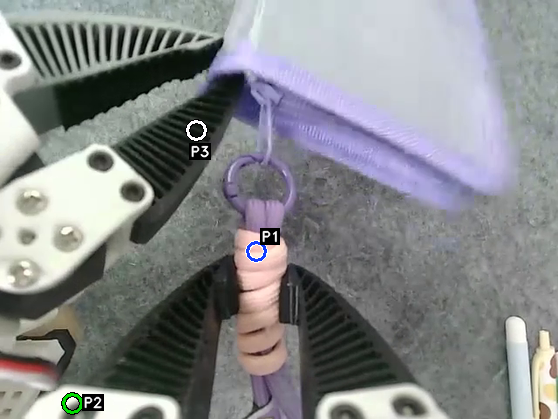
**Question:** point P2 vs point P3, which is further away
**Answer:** point P3

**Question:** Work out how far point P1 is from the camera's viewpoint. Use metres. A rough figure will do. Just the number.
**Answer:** 0.12

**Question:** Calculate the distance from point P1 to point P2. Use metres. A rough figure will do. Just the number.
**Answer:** 0.06

